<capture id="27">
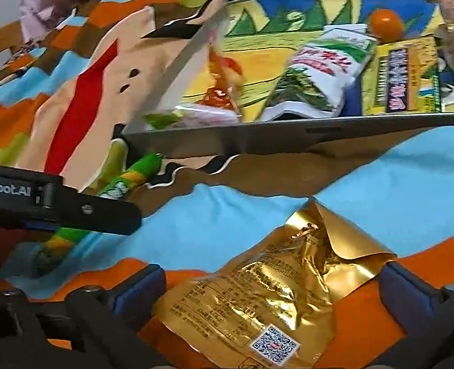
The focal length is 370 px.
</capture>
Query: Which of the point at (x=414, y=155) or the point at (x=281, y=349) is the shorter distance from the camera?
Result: the point at (x=281, y=349)
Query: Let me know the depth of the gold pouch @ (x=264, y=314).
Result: about 11.8 cm
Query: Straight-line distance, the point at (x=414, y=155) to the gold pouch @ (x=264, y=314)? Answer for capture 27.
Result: about 12.1 cm
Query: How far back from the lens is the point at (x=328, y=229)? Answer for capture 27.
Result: about 14.3 cm
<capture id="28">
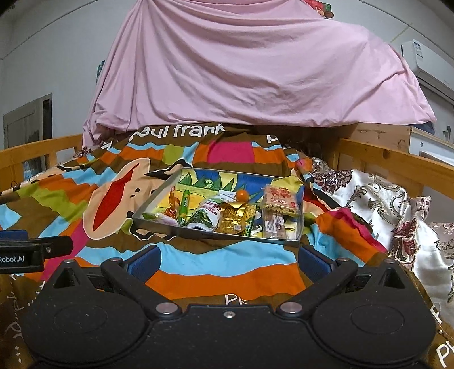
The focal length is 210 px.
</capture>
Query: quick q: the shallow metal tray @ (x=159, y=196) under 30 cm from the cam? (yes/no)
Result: no
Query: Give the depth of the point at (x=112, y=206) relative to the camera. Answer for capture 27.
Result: about 19.4 cm
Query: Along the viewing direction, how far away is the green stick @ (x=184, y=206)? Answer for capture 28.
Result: about 48.9 cm
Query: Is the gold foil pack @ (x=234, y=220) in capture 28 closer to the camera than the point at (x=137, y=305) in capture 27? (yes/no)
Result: no
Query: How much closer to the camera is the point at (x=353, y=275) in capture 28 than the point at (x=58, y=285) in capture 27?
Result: 12.8 cm
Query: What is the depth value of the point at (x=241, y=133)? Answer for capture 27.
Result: about 25.7 cm
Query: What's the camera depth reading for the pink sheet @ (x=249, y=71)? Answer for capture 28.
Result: about 70.6 cm
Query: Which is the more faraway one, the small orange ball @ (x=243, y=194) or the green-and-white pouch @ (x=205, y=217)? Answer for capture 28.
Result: the small orange ball
